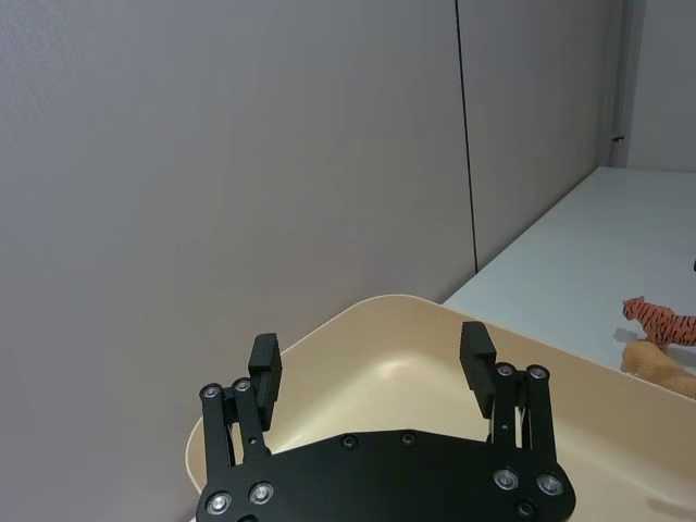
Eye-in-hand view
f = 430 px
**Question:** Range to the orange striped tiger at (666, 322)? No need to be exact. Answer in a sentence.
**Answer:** From the viewpoint of this photo, the orange striped tiger at (666, 322) is 15 inches away.

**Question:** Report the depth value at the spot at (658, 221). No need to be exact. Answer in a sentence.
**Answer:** The photo places the spot at (658, 221) at a depth of 26 inches.

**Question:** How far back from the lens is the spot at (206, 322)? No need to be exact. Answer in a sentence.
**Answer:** In this image, the depth of the spot at (206, 322) is roughly 12 inches.

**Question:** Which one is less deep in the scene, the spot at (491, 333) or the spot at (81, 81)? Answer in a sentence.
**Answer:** Comparing the spot at (491, 333) with the spot at (81, 81), the nearer to the camera is the spot at (81, 81).

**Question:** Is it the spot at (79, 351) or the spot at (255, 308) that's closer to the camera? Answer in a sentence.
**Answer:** In the depth comparison of the spot at (79, 351) and the spot at (255, 308), the closer one is the spot at (79, 351).

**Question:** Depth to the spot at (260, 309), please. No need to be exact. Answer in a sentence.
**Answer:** The spot at (260, 309) appears at a camera distance of 13 inches.

